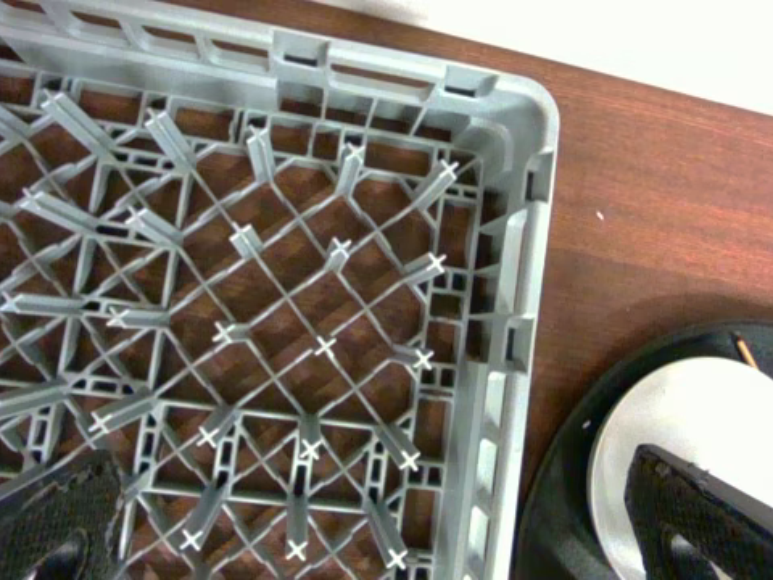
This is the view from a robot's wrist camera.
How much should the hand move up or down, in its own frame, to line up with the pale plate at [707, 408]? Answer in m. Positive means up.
-0.181
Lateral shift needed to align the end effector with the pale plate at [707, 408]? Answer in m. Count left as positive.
-0.250
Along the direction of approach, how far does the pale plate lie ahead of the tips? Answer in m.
0.244
